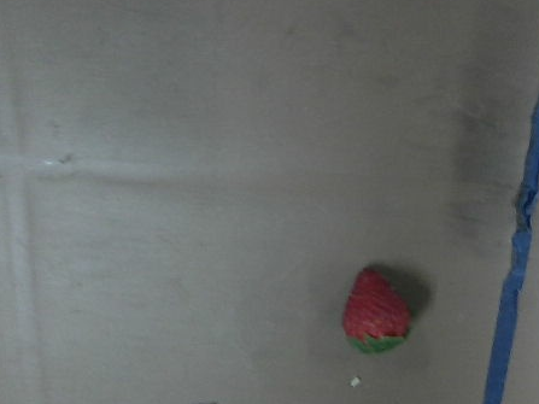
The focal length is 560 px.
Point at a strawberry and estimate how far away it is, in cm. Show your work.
Location: (376, 316)
Endpoints: (351, 293), (400, 343)
Size in pixels = √((400 - 351)² + (343 - 293)²) = 70 px
Real size ≈ 2.9 cm
Distance = focal length × real size / size in pixels = 560 × 2.9 / 70 = 23.2 cm
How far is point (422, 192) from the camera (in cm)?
22.4
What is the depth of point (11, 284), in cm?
23.1
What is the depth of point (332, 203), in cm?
22.4
